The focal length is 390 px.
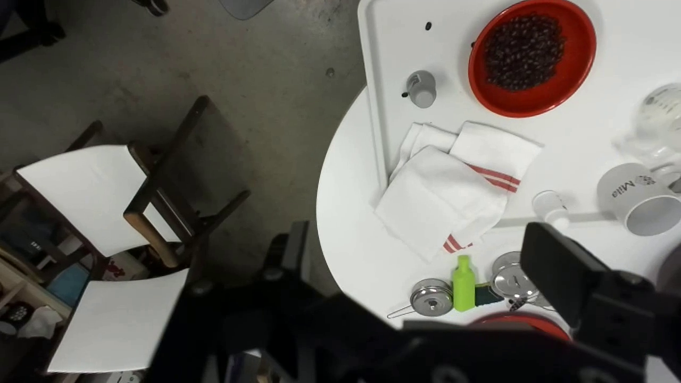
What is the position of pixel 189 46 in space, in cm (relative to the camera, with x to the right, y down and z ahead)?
(-53.6, -51.8, 139.3)

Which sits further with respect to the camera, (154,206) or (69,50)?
(69,50)

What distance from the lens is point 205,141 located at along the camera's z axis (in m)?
1.613

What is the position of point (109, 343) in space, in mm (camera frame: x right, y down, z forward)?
(-695, 457, 1177)

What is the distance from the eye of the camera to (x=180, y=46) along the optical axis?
1396 mm

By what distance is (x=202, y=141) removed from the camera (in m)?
1.611

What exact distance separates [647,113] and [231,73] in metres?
1.243

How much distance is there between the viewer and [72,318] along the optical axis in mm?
1266

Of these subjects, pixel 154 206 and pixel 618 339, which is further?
pixel 154 206

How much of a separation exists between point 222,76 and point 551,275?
4.831 feet

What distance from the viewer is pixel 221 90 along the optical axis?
1474 mm

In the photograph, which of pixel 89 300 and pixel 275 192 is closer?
pixel 89 300

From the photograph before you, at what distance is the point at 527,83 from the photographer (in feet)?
1.940

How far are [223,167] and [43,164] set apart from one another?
623 millimetres

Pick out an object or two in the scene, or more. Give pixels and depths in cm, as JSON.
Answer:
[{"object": "mug", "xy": [628, 194], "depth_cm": 61.6}, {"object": "striped towel", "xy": [451, 186], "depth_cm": 64.0}]

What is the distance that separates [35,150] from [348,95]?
1408 millimetres

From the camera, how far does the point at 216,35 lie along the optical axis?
1358 millimetres

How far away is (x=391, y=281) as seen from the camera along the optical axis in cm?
88.0
